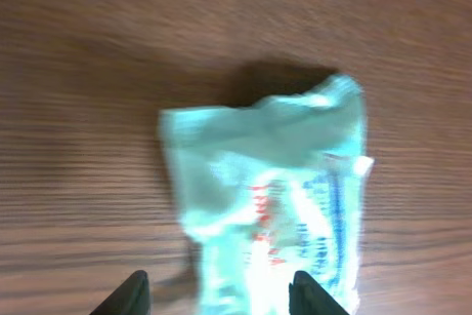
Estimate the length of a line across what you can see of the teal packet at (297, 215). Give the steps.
Actual size ≈ 6.5 cm
Edge pixels: (187, 233), (362, 205)
Apparent size = sqrt((362 - 187)^2 + (233 - 205)^2) = 177 px
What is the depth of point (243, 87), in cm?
12.4
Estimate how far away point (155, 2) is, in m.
0.106
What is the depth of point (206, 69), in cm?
11.8
